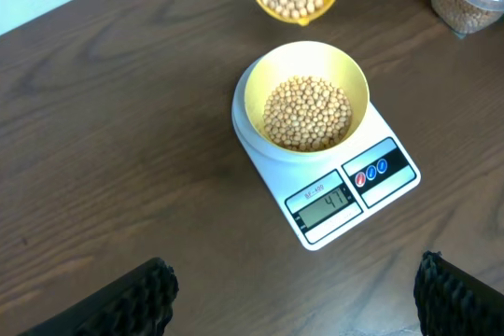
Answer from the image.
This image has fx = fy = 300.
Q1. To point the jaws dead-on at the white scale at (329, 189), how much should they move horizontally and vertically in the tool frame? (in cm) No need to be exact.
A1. It's 4 cm right and 9 cm down.

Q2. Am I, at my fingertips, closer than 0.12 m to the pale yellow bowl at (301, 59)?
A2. No.

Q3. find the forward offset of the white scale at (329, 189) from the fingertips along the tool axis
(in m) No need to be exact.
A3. 0.21 m forward.

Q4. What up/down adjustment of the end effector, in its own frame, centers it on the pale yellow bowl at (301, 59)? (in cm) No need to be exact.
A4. Move the gripper 4 cm up.

